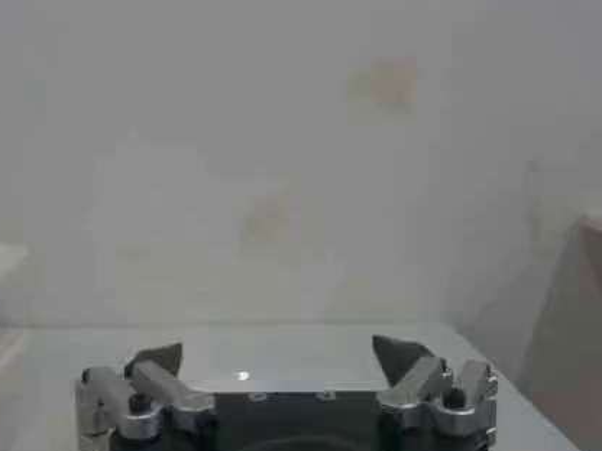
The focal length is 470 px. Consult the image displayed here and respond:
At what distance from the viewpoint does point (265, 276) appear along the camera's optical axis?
540 millimetres

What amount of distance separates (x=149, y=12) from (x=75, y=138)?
16.3 cm

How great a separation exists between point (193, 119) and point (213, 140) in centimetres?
3.3

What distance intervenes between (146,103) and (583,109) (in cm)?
51.1

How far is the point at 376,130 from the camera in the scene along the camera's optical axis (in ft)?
1.80

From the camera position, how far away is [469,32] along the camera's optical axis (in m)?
0.56

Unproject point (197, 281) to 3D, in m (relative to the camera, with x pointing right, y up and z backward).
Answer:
(-0.119, -0.063, -0.530)

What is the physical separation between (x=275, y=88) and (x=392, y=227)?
0.21m

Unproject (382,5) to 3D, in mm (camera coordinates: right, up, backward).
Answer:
(91, 249, -547)

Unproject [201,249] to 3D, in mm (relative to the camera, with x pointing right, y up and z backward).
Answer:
(-113, -27, -530)

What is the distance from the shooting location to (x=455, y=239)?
0.57 metres

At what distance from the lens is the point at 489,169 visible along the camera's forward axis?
57.9cm

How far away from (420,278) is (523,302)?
5.17 inches

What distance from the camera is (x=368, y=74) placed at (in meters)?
0.54

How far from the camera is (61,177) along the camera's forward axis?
1.662 feet

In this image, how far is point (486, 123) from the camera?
1.880 feet

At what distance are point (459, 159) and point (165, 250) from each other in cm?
35.7

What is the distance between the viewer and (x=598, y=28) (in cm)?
57.9
